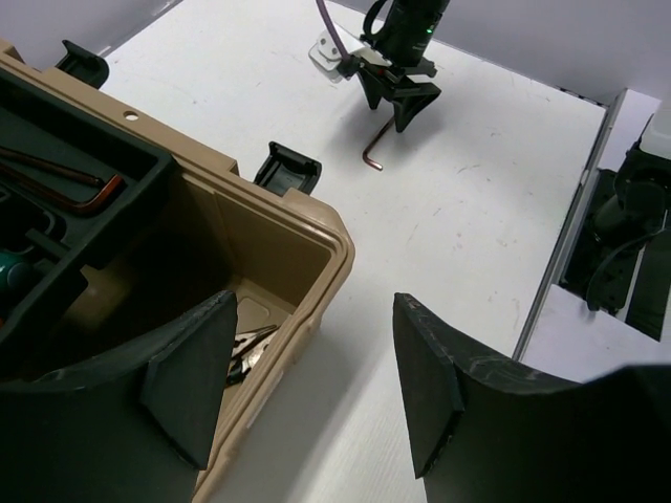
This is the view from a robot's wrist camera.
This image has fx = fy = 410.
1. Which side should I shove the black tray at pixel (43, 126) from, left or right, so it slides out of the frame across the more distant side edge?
Left.
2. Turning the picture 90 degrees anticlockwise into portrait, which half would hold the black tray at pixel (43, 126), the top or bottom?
Bottom.
